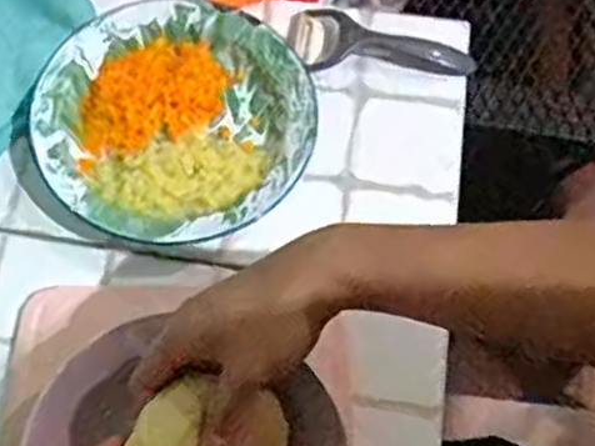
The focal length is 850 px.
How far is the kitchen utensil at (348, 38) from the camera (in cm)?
68.0
